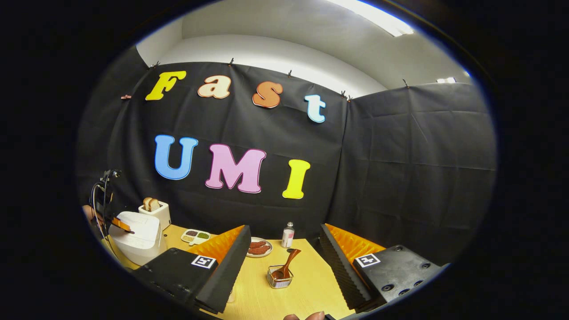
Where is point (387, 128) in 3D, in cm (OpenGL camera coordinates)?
(75.1, 28.6, -81.8)

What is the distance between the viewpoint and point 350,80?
154.8 centimetres

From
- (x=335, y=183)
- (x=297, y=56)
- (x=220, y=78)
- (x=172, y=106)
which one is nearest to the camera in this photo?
(x=172, y=106)

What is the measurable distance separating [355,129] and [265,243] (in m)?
1.17

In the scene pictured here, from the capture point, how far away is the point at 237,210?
83.6 centimetres

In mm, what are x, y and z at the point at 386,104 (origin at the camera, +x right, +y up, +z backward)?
(822, 531, -836)

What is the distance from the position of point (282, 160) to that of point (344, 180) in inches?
20.67

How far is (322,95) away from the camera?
109.7 cm

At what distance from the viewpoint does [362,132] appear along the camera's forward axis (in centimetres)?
101.4

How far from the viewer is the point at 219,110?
2.625 feet

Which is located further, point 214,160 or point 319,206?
point 319,206

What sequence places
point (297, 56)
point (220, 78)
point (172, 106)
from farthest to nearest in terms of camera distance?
point (297, 56)
point (220, 78)
point (172, 106)

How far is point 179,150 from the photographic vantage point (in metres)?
0.72

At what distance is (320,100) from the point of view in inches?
42.50

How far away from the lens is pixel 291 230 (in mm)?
688

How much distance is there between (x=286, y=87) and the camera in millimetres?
977

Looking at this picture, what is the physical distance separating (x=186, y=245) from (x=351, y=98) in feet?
6.40

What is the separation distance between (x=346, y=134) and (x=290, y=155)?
579mm

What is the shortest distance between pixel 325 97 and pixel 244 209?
121.1cm

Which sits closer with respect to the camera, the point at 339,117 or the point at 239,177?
the point at 239,177

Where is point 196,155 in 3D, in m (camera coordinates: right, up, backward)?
(-0.548, 0.048, -0.759)

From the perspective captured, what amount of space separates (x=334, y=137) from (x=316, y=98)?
0.41m
